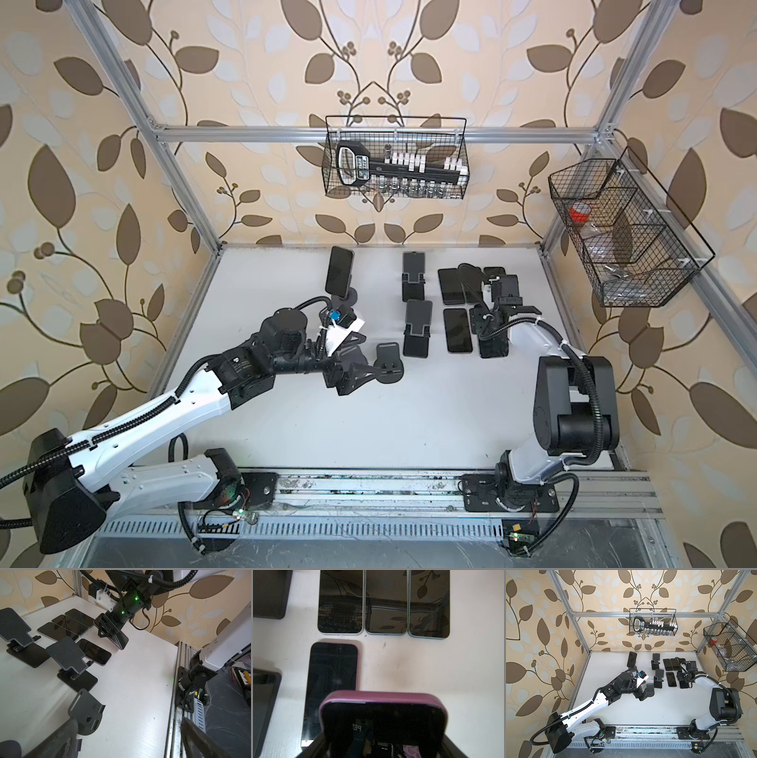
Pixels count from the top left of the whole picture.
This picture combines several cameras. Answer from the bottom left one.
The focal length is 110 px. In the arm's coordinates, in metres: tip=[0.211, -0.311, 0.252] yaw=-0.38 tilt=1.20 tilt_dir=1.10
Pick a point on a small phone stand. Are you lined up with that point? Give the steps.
Small phone stand: at (86, 710)
Going straight down, the gripper lands at: (106, 750)
Offset right in the picture ≈ -0.062 m
Offset up in the picture ≈ 0.061 m
Picture right, in the arm's axes = (cos(yaw), sin(yaw)) = (cos(-0.38), sin(-0.38)) = (0.929, -0.371)
Picture up, in the arm's axes = (-sin(yaw), cos(yaw)) = (0.371, 0.929)
Move = offset right × picture right + offset up × picture up = -0.062 × (0.929, -0.371) + 0.061 × (0.371, 0.929) = (-0.035, 0.080) m
Goal = tip + move = (0.211, -0.311) + (-0.035, 0.080) = (0.176, -0.231) m
Distance to move = √((-0.035)² + 0.080²) = 0.087 m
Lined up (within 0.02 m)? 0.087 ≥ 0.02, so no
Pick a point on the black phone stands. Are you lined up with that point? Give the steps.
Black phone stands: at (8, 623)
Going straight down, the gripper lands at: (106, 750)
Offset right in the picture ≈ -0.309 m
Offset up in the picture ≈ 0.244 m
Picture right, in the arm's axes = (cos(yaw), sin(yaw)) = (cos(-0.38), sin(-0.38)) = (0.929, -0.371)
Picture up, in the arm's axes = (-sin(yaw), cos(yaw)) = (0.371, 0.929)
Move = offset right × picture right + offset up × picture up = -0.309 × (0.929, -0.371) + 0.244 × (0.371, 0.929) = (-0.197, 0.341) m
Goal = tip + move = (0.211, -0.311) + (-0.197, 0.341) = (0.014, 0.030) m
Distance to move = √((-0.197)² + 0.341²) = 0.394 m
Lined up (within 0.02 m)? 0.394 ≥ 0.02, so no
